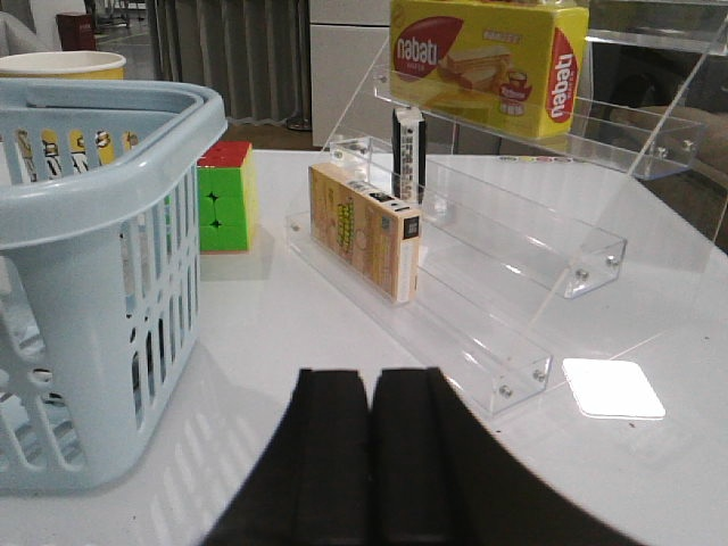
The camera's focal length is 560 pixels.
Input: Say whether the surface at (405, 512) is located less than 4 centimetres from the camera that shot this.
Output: no
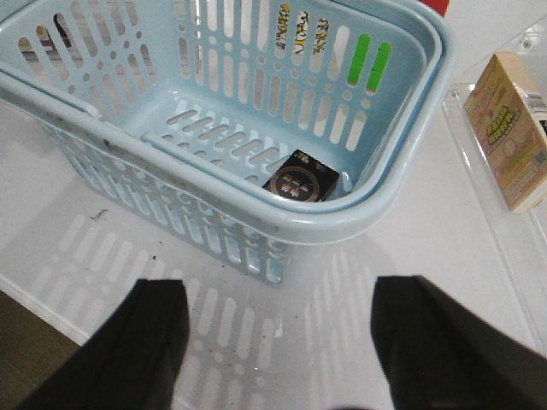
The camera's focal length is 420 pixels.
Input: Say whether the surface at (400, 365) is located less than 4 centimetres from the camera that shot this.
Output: no
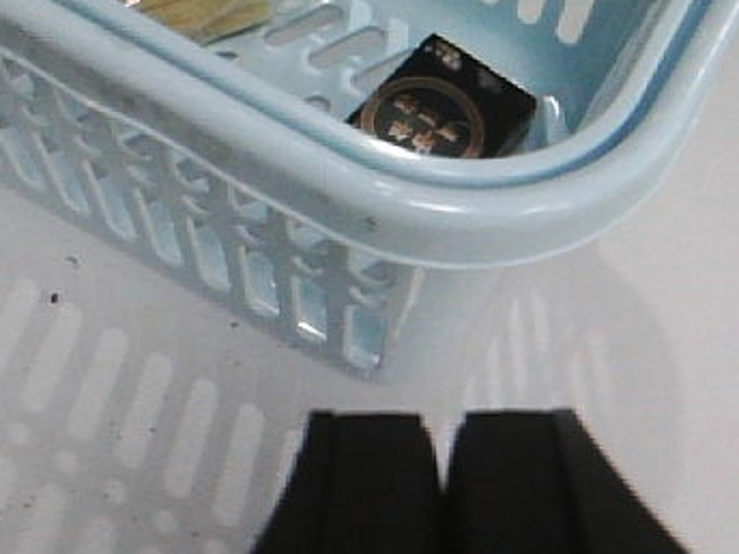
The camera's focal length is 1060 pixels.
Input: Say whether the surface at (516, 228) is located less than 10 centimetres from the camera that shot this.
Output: no
